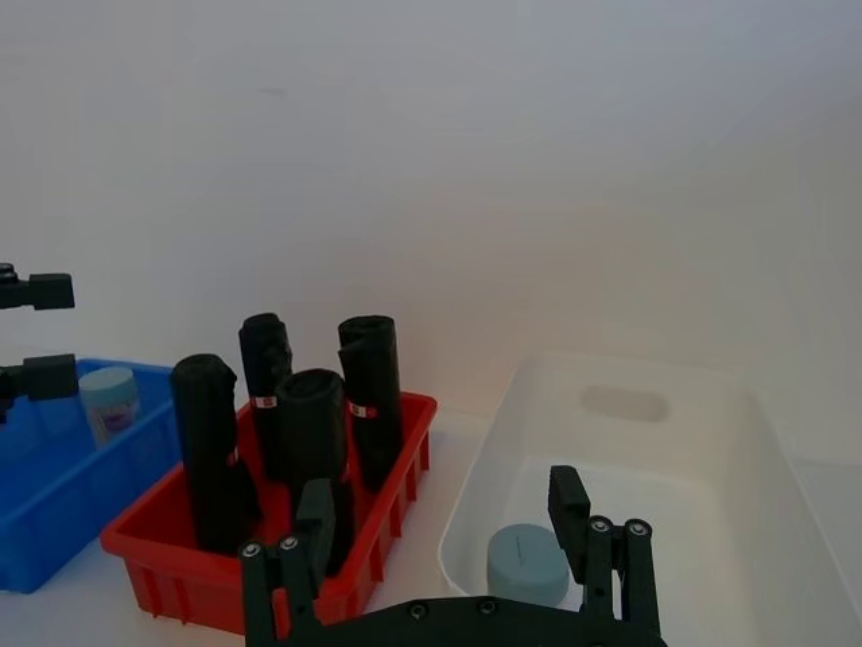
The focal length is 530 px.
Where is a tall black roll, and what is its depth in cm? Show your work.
Location: (310, 394)
Endpoints: (286, 475), (348, 469)
Apparent size = √((348 - 286)² + (475 - 469)²) = 62 px
Physical size ≈ 4.1 cm
Depth = focal length × physical size / apparent size = 530 × 4.1 / 62 = 35.0 cm
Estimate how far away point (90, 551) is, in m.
0.421
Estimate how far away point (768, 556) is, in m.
0.340
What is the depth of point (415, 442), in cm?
44.9
